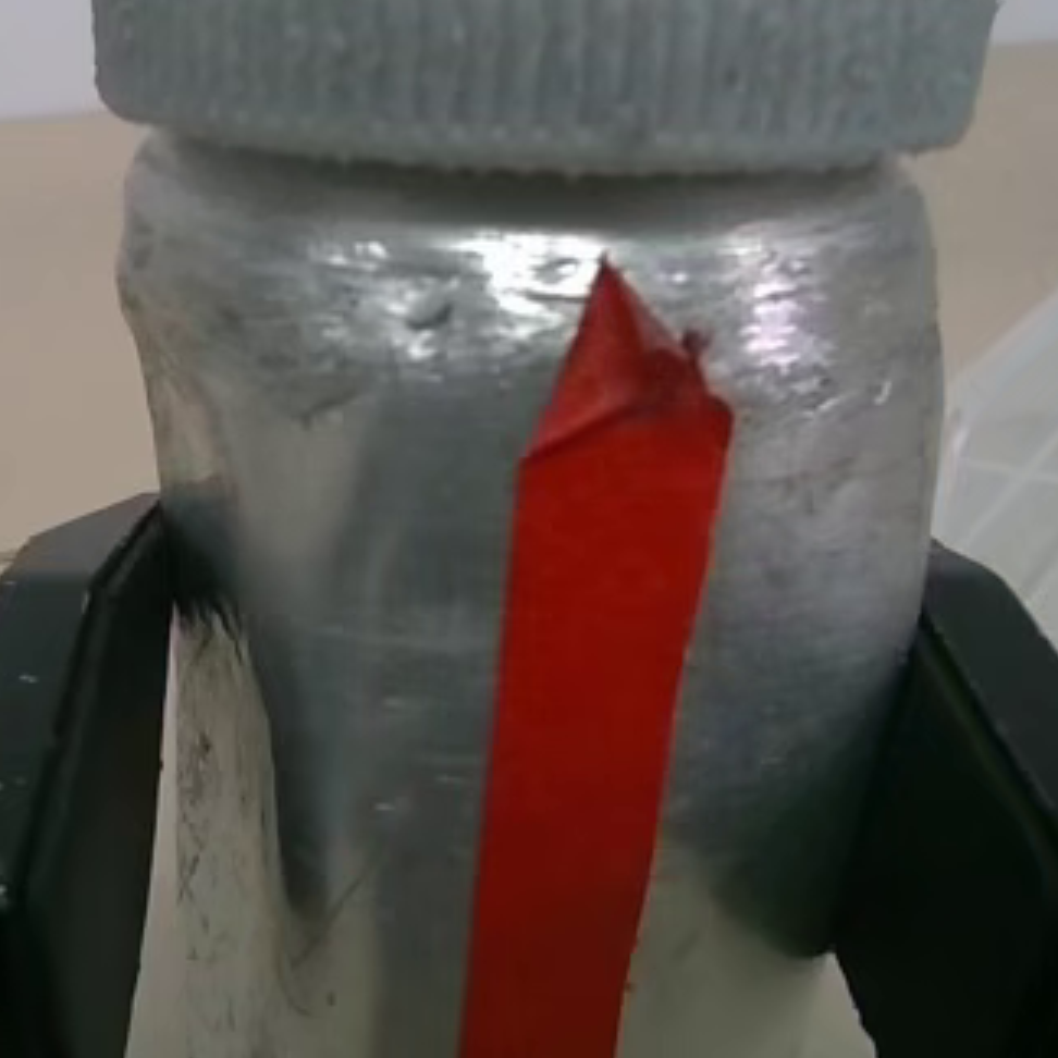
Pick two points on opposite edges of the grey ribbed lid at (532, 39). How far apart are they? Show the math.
Actual size: about 4.6 cm
Edges: (93, 23), (984, 57)
Size in pixels = sqrt((984 - 93)^2 + (57 - 23)^2) = 892 px
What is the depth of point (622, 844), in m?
0.068
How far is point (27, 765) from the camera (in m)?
0.065
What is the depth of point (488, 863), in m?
0.068
